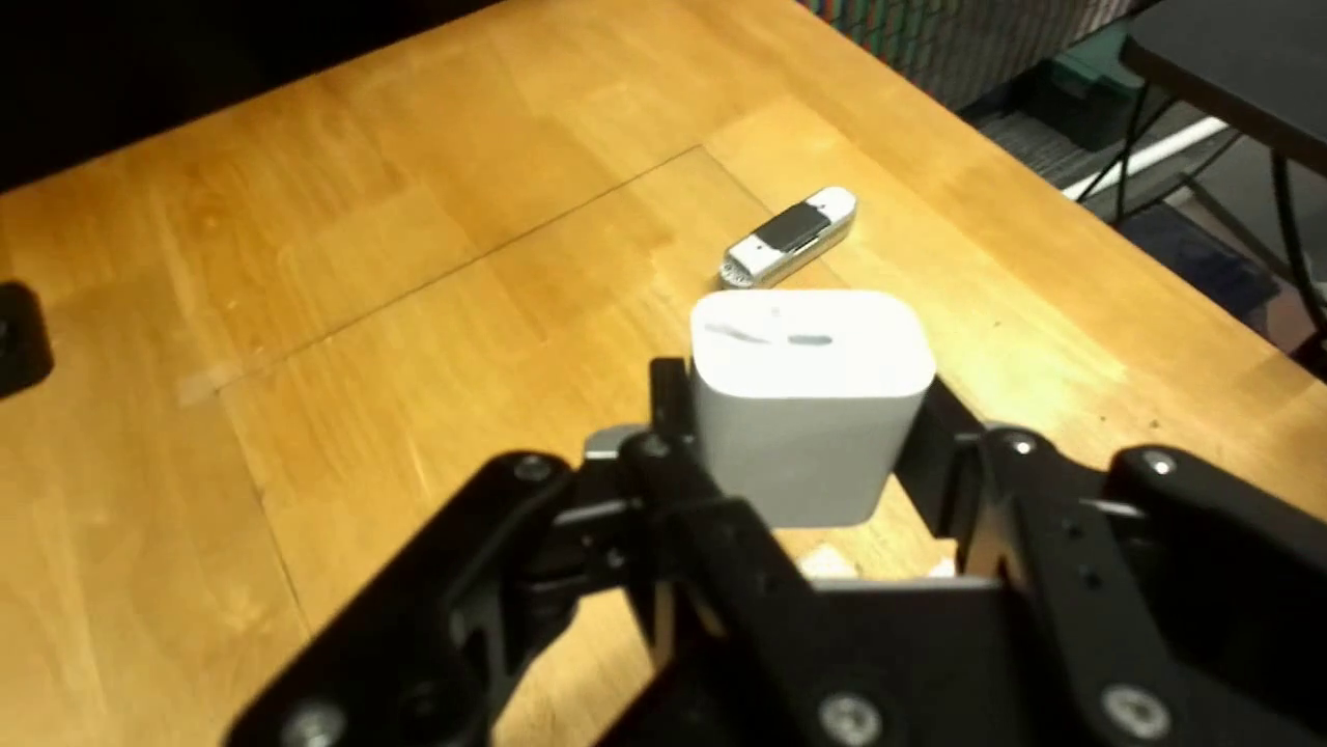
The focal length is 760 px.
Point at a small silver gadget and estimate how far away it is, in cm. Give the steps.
Pixel: (794, 237)
Endpoints: (723, 285), (855, 197)
Size in the image = sqrt((855 - 723)**2 + (285 - 197)**2) = 159 px
Physical size ~ 8.9 cm
Distance from the camera = focal length * physical size / size in the image = 760 * 8.9 / 159 = 42.5 cm
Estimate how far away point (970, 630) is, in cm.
9.2
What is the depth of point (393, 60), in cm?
54.7
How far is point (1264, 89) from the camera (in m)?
0.37
